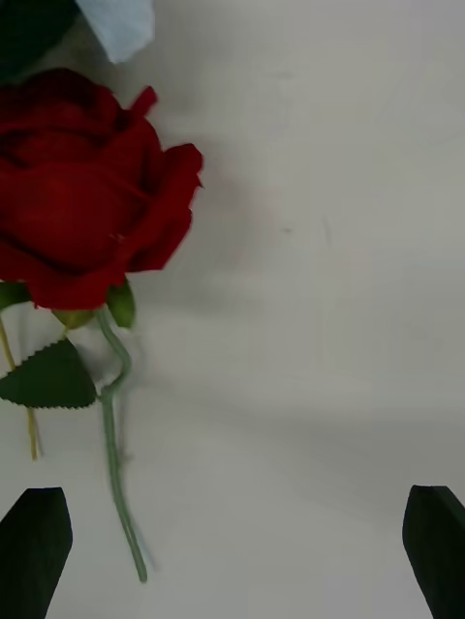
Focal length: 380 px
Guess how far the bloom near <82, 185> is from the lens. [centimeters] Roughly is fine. About 11 cm.
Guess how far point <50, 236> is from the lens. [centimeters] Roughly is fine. About 11 cm.
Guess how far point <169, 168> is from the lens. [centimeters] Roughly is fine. About 13 cm.
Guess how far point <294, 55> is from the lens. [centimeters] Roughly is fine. About 14 cm.
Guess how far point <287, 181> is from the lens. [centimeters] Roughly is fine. About 16 cm.
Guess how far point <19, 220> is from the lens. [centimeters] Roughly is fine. About 11 cm.
